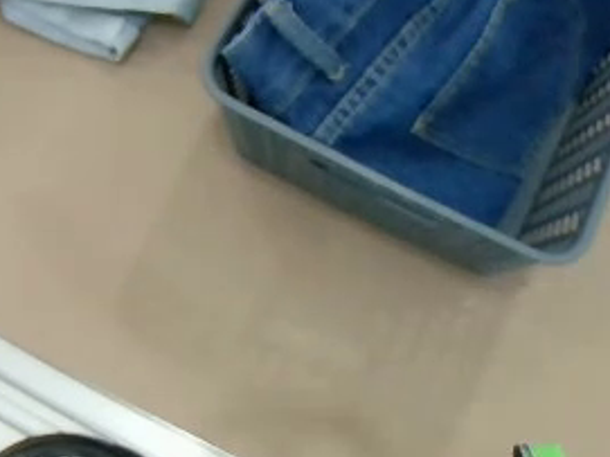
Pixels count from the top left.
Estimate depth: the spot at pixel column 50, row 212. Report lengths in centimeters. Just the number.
52.1
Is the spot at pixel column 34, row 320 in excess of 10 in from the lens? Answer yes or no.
Yes
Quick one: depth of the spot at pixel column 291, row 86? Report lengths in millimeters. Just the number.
419
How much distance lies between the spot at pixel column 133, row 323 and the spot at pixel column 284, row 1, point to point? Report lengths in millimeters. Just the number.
226
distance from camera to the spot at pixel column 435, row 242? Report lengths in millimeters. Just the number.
480
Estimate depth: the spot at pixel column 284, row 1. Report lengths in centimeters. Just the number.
40.1
